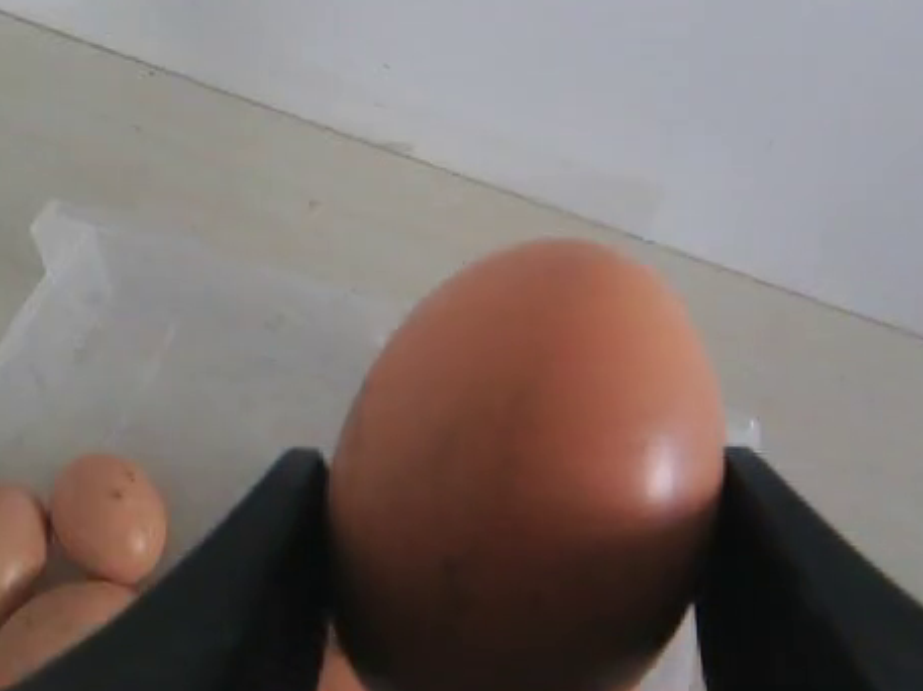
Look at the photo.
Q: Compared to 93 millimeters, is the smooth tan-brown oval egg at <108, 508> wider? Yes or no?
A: No.
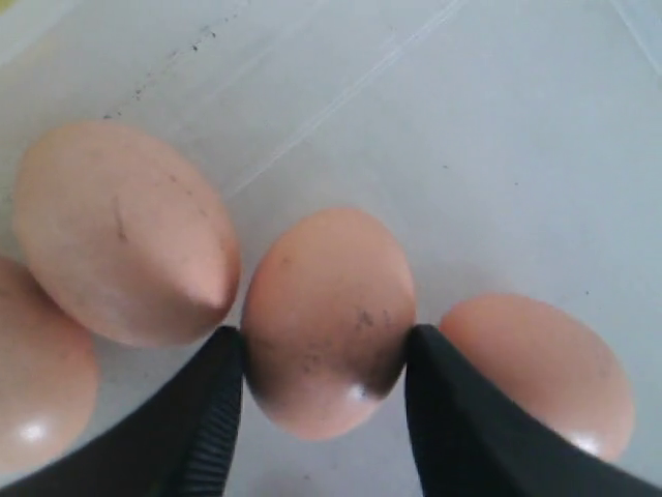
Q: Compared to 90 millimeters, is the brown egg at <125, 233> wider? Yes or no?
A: No.
